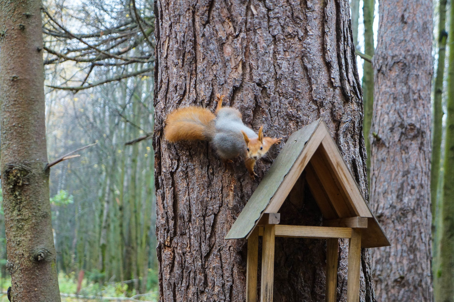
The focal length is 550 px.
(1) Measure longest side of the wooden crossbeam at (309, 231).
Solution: Around 0.23 m, longest side.
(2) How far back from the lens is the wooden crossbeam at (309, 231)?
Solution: 1.38 m or so.
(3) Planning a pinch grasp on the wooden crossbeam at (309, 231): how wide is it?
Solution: Approximately 0.03 m.
